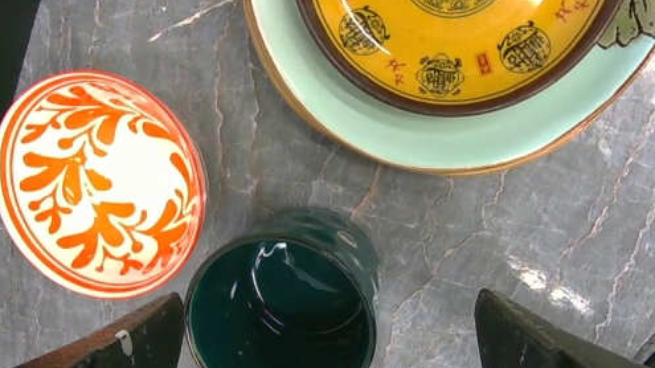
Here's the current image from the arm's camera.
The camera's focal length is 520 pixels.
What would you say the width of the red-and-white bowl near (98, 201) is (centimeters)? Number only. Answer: 11.5
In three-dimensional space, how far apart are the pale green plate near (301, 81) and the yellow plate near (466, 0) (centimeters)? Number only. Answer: 8.6
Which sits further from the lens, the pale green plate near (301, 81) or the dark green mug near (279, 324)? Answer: dark green mug
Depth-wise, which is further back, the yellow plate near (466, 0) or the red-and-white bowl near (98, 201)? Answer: red-and-white bowl
